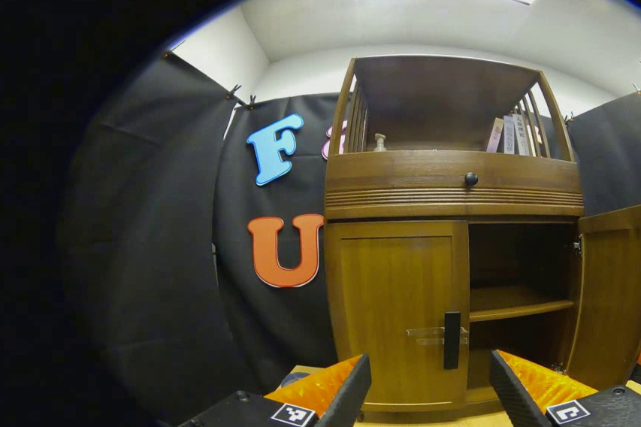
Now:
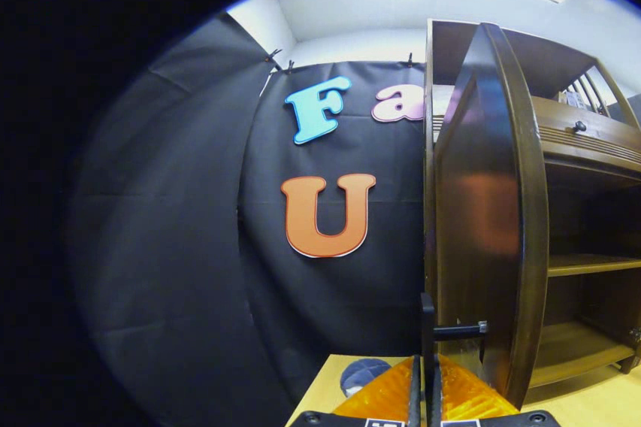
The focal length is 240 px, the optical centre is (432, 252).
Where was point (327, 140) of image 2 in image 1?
[283, 181]
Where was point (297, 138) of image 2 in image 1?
[258, 180]
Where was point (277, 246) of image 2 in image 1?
[248, 278]
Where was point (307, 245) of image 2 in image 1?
[272, 277]
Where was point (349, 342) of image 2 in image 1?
[310, 356]
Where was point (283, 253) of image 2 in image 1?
[253, 283]
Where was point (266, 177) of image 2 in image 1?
[235, 217]
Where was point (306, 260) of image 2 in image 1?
[271, 289]
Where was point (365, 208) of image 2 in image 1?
[316, 245]
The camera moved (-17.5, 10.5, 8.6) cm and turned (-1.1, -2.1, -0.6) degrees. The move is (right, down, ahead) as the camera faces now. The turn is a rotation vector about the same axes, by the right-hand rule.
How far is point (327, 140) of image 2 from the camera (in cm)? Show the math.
In image 1: (283, 181)
Lens distortion: too large to triangulate
Depth ≈ 66.5 cm
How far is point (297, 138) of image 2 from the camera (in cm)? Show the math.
In image 1: (258, 180)
Lens distortion: too large to triangulate
Depth ≈ 63.4 cm
